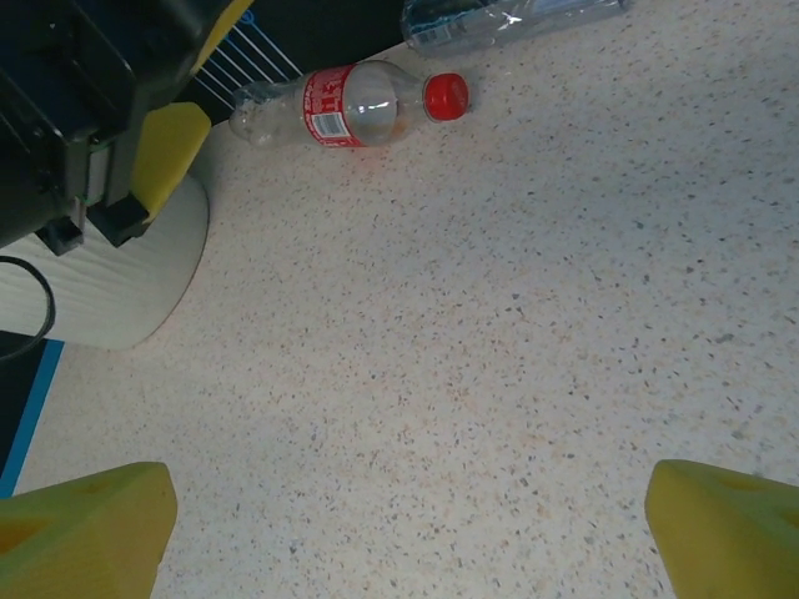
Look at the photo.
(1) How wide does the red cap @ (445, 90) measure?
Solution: 3.1 cm
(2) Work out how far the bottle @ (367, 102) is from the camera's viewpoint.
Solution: 35.6 cm
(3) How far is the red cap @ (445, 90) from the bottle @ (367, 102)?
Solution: 6.3 cm
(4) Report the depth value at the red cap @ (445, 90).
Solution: 32.4 cm
